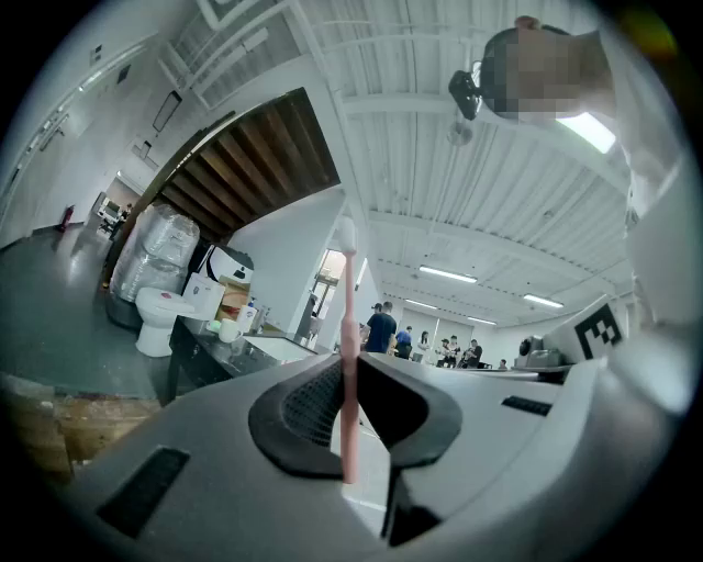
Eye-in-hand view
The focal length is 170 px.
From the lens, the spot at (472,213) is about one hundred ninety centimetres away.
The spot at (480,249) is at a depth of two hundred forty-eight centimetres.
The camera's distance to the spot at (457,276) comes out to two hundred ninety-one centimetres.
Going straight from the spot at (472,213) to the spot at (457,276) covers one hundred thirty-eight centimetres.
The camera's distance to the spot at (347,180) comes out to one hundred eighty-seven centimetres.
